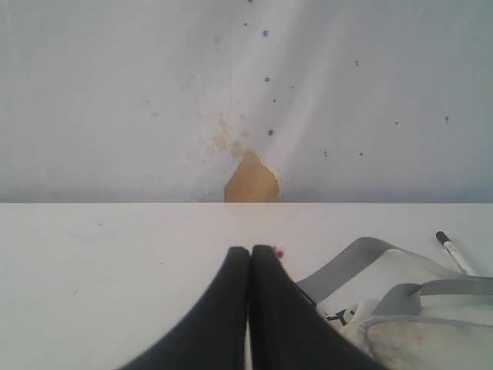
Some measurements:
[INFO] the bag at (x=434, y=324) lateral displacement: Right 15 centimetres.
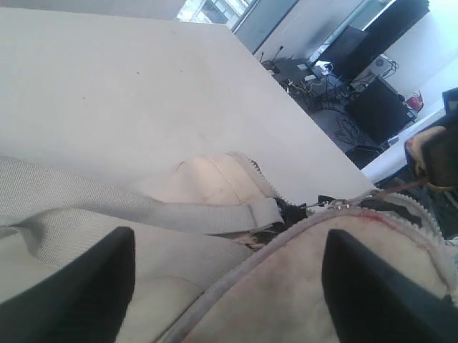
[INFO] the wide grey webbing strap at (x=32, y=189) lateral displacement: Left 13 centimetres.
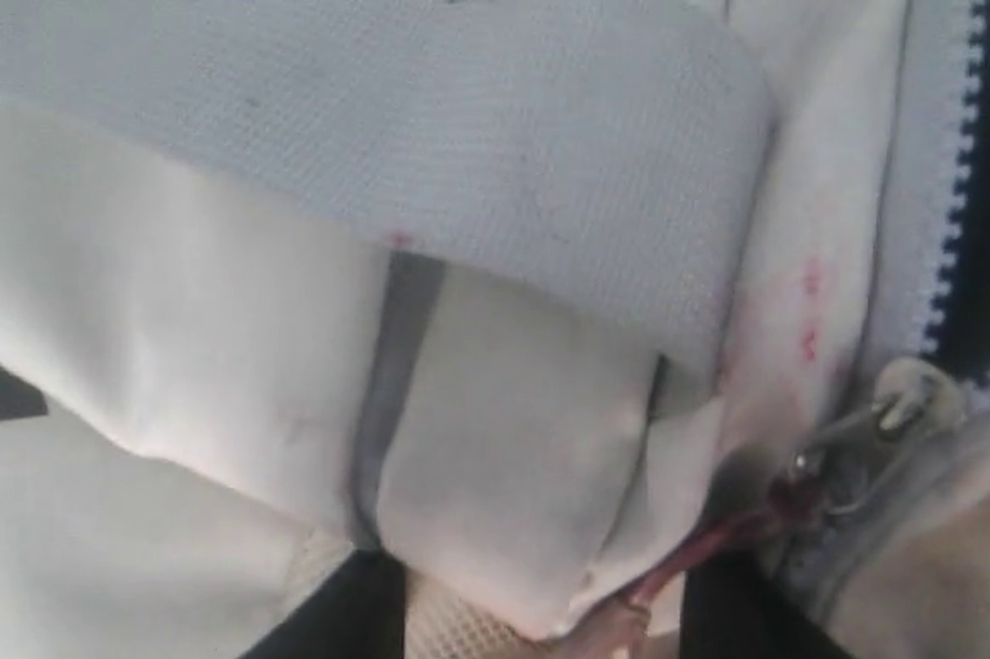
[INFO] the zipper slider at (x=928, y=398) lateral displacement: Right 4 centimetres.
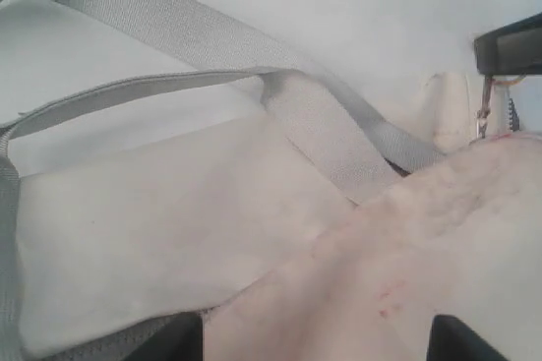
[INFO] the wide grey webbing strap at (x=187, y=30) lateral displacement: Left 8 centimetres.
